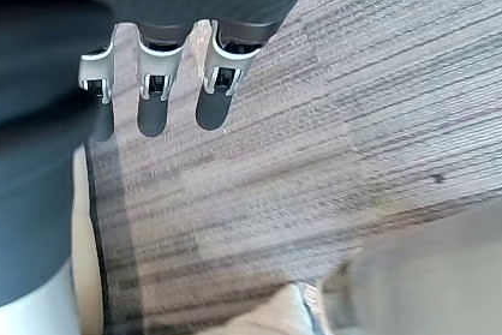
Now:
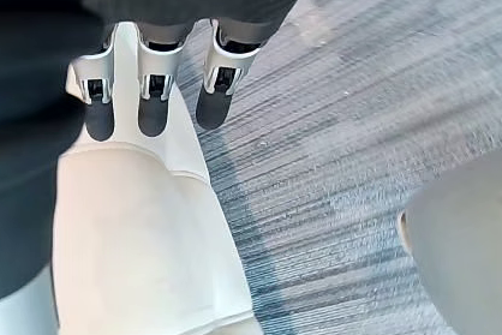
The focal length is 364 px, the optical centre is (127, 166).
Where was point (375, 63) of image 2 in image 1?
[253, 104]
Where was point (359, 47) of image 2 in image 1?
[242, 86]
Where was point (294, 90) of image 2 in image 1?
[183, 122]
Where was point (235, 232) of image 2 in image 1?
[115, 257]
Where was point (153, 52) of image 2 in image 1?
on the gripper
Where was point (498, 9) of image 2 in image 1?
[371, 60]
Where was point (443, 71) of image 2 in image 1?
[309, 120]
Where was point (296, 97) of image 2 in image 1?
[183, 129]
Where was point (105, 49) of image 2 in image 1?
on the gripper
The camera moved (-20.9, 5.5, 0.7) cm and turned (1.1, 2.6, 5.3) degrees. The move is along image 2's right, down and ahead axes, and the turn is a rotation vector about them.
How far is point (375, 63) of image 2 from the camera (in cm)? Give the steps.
Match in image 1: (253, 104)
Lens distortion: small
With the camera's turn undone = (253, 104) rotated by (-1.1, -2.6, -5.3) degrees = (229, 102)
Disparity in x = 229 - 375 = -146 px
Pixels from centre = 229 - 127 = 102 px
Depth = (focal length * move right - pixels from centre * move ahead) / disparity = (364 * (-20.9) - 102 * 0.7) / (-146) = (-7607.6 - 71.4) / (-146) = -7679 / (-146) = 52.6 cm
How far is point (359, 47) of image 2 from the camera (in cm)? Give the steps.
Match in image 1: (242, 86)
Lens distortion: small
With the camera's turn undone = (242, 86) rotated by (-1.1, -2.6, -5.3) degrees = (216, 85)
Disparity in x = 216 - 359 = -143 px
Pixels from centre = 216 - 127 = 89 px
Depth = (focal length * move right - pixels from centre * move ahead) / disparity = (364 * (-20.9) - 89 * 0.7) / (-143) = (-7607.6 - 62.3) / (-143) = -7669.9 / (-143) = 53.6 cm
